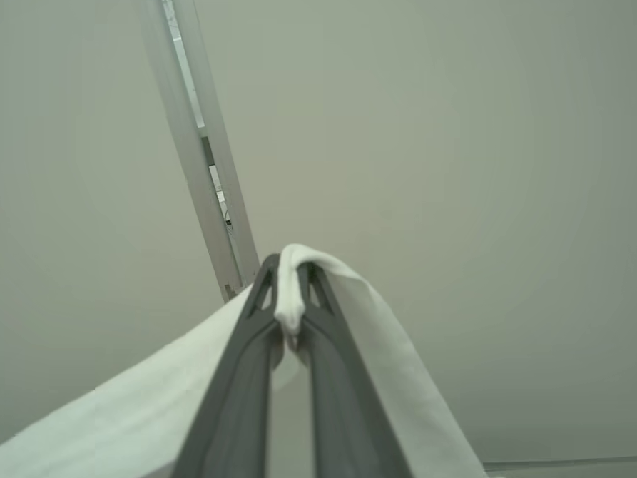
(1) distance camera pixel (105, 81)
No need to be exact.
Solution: Approximately 499 mm
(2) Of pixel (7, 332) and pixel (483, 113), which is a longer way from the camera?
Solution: Pixel (7, 332)
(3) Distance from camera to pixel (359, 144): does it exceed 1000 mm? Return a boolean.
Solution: False
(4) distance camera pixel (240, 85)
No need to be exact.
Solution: Approximately 497 mm
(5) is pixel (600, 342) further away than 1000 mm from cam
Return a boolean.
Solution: False
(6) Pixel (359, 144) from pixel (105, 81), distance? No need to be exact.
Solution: Approximately 399 mm
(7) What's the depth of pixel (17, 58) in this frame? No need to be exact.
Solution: Approximately 485 mm
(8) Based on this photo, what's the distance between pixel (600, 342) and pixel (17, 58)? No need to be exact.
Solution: Approximately 1028 mm
